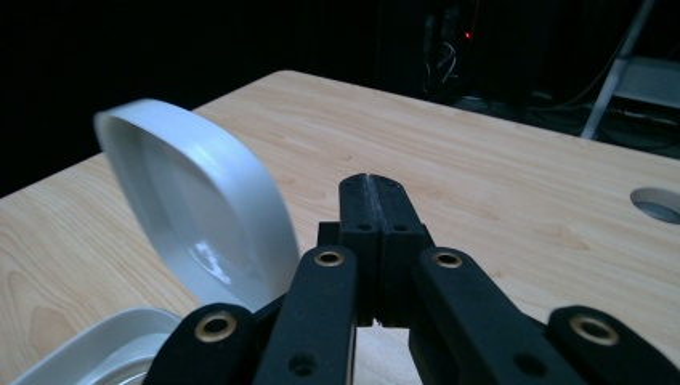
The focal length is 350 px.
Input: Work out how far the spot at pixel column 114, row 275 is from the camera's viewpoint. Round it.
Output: Maybe 28 cm.
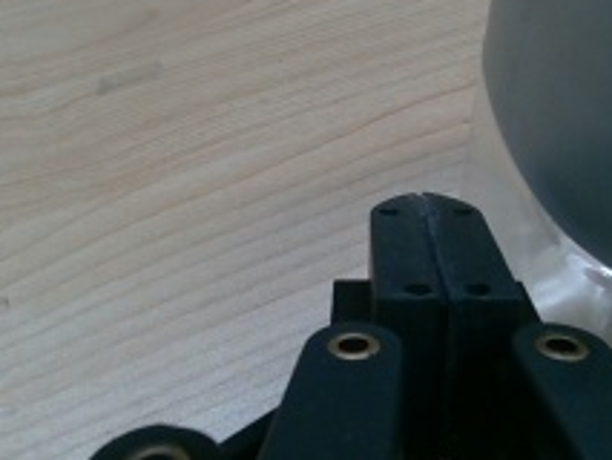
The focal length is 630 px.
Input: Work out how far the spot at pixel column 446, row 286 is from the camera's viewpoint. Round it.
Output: Maybe 9 cm.
